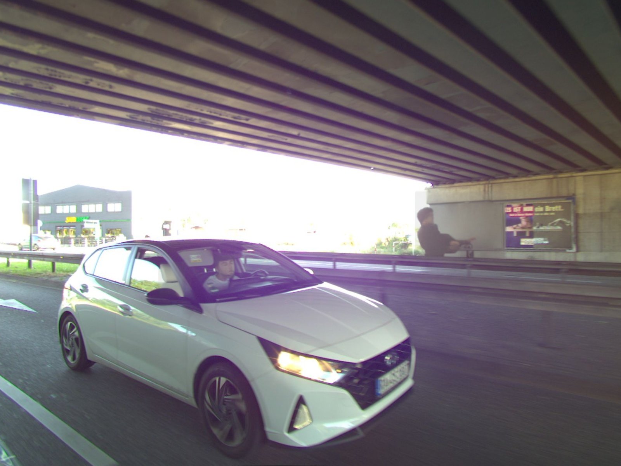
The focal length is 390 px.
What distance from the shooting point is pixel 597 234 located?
20868 millimetres

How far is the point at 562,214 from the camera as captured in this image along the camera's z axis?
21735 millimetres

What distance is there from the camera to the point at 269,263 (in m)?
4.21

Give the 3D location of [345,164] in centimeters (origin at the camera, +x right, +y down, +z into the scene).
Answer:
(171, -335, 1961)

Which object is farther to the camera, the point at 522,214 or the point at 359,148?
the point at 522,214

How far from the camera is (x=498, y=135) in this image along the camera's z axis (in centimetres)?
1477

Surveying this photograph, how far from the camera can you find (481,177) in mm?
24273

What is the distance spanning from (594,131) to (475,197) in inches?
309

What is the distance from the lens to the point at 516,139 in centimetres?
1666

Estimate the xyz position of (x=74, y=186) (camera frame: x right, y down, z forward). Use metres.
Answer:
(-33.28, -6.42, 52.36)

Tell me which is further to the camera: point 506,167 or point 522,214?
point 522,214

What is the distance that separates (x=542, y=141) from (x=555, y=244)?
8.52 meters

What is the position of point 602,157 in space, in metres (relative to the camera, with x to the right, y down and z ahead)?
(13.68, -3.43, 19.23)

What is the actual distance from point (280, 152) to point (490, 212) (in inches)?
553

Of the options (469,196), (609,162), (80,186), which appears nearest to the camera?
(609,162)

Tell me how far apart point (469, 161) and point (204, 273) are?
19493 mm

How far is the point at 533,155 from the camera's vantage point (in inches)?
725

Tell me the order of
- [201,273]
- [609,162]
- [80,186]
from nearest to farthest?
[201,273] → [609,162] → [80,186]

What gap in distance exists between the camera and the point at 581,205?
21297 millimetres

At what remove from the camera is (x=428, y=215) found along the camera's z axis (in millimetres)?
26085

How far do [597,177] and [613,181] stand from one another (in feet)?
2.18

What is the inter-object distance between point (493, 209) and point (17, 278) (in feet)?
77.5
